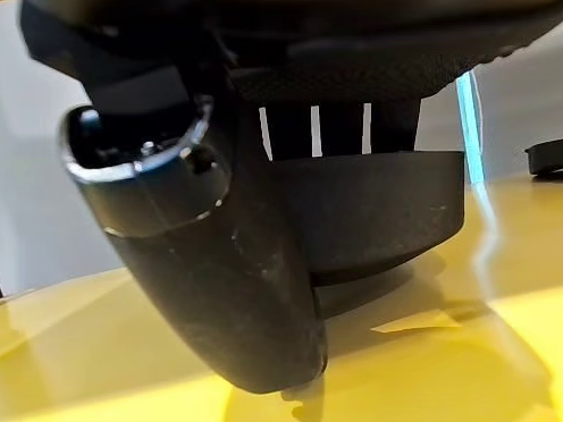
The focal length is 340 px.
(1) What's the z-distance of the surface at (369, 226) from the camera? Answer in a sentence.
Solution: That's 8.6 centimetres.
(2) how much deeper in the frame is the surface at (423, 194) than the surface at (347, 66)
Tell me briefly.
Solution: 2.5 centimetres.
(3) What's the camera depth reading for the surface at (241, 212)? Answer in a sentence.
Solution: Its depth is about 6.2 centimetres.
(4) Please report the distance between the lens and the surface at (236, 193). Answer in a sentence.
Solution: I'd estimate 6.1 centimetres.
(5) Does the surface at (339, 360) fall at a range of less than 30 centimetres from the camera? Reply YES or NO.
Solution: YES
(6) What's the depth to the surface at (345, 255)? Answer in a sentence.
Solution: Its depth is about 8.8 centimetres.
